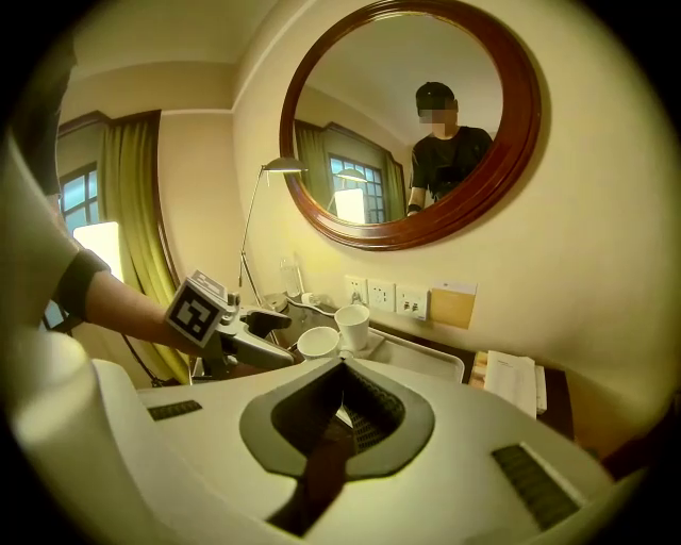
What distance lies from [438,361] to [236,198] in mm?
1494

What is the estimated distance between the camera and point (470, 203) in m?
0.23

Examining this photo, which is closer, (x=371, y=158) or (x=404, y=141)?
(x=404, y=141)

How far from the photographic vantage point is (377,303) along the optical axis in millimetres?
488

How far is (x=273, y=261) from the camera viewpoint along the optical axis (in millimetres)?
939

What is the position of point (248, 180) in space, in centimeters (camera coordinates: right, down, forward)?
(-62.5, -63.1, 86.9)

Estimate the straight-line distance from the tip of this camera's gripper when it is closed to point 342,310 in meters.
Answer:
0.29

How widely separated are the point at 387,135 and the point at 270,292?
116.8 centimetres

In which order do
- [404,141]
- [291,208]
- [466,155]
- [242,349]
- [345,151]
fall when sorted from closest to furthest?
[242,349]
[466,155]
[404,141]
[345,151]
[291,208]

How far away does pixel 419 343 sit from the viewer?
38.9 cm

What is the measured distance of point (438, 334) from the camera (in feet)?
1.24

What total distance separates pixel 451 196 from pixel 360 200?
22.7cm

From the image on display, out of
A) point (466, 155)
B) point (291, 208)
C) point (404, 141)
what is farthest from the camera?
point (291, 208)

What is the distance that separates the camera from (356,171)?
380 millimetres

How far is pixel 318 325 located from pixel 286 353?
347 mm

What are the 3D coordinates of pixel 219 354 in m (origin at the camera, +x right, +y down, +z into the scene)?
(-0.164, 0.105, 0.168)

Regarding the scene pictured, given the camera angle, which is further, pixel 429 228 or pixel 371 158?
pixel 371 158

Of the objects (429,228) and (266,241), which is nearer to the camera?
(429,228)

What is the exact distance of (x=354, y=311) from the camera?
1.315 ft

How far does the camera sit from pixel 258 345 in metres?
0.18

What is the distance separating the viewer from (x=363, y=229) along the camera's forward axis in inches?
16.43

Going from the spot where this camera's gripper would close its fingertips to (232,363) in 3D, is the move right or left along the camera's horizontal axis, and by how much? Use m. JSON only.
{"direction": "left", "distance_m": 0.155}

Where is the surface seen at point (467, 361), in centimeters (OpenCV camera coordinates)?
(29.0, 19.9, 29.1)

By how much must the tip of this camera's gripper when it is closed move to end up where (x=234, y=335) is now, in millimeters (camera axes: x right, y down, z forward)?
(-134, 24, 71)

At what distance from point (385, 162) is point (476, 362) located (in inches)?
19.70

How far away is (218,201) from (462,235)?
1.42 meters

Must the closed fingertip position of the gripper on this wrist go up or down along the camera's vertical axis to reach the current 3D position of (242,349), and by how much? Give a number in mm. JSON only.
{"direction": "down", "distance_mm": 44}
